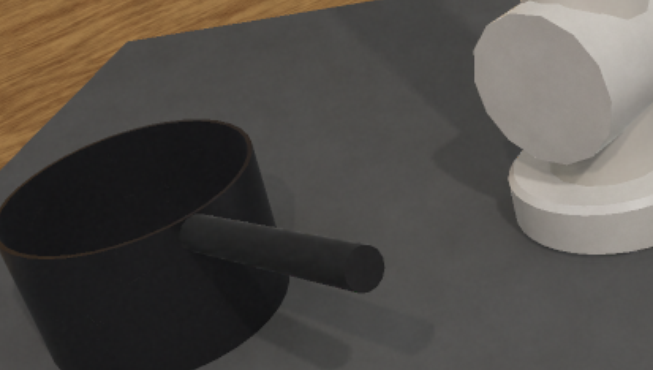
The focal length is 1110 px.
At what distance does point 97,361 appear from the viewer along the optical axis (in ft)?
2.174

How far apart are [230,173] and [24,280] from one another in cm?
16.6

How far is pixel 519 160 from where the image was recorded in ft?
2.343

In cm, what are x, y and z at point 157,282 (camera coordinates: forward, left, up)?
(63.3, 9.7, -5.6)

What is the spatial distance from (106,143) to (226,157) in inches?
3.42

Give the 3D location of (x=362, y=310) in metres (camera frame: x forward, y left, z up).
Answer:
(0.674, -0.022, -0.076)

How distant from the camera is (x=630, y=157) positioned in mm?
651

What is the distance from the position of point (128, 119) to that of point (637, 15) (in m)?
0.572

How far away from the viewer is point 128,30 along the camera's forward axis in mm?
2845

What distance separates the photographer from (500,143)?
0.819 metres

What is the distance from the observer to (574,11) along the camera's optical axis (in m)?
0.607

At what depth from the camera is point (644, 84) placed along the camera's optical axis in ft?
2.026

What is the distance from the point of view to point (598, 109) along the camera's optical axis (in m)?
0.606
